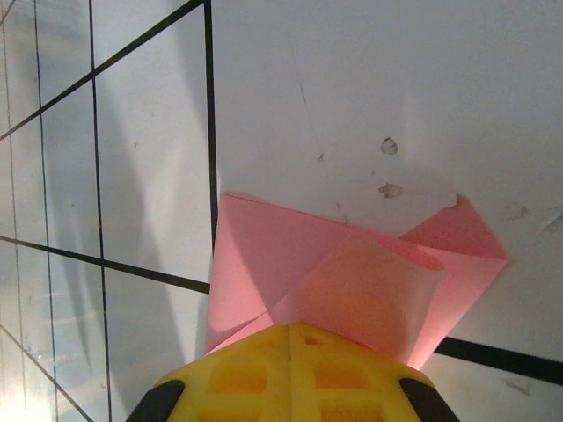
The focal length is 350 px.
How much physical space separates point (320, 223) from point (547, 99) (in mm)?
51

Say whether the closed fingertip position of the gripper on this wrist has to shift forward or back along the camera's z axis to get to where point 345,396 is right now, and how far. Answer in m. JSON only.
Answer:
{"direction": "back", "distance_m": 0.035}

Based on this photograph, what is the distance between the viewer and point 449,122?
0.221ft

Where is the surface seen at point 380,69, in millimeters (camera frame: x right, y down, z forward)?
(22, -32, 76)

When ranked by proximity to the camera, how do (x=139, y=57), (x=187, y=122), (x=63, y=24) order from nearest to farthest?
(x=187, y=122) → (x=139, y=57) → (x=63, y=24)

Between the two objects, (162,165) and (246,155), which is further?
(162,165)

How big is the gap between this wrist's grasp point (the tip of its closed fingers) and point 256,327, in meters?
0.014

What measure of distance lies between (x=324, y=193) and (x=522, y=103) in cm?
4.4

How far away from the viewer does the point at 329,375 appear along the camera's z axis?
70 mm

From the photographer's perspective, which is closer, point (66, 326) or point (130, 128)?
point (130, 128)

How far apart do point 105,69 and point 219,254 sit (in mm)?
124

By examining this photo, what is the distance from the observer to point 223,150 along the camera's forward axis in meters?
0.113

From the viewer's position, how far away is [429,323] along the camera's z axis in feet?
0.235

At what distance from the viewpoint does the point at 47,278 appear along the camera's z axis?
0.255 metres

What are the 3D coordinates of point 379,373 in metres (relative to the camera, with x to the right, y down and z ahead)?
(0.018, 0.030, 0.065)

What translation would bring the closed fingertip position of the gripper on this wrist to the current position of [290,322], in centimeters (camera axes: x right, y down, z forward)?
(0.1, -0.5, 0.1)

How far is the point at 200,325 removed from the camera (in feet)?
0.417

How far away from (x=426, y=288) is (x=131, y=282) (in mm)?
137

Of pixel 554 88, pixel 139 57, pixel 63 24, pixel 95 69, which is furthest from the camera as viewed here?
pixel 63 24

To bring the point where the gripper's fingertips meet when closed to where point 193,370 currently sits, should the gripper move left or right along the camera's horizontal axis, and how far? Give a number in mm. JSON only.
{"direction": "left", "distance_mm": 19}

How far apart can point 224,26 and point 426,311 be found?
10.1cm

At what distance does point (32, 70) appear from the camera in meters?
0.255

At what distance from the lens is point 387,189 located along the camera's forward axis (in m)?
0.077

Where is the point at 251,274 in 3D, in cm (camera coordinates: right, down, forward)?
(-0.9, 1.8, 10.3)

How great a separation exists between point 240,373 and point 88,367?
184 millimetres

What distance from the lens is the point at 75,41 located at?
197 millimetres

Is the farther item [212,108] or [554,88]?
[212,108]
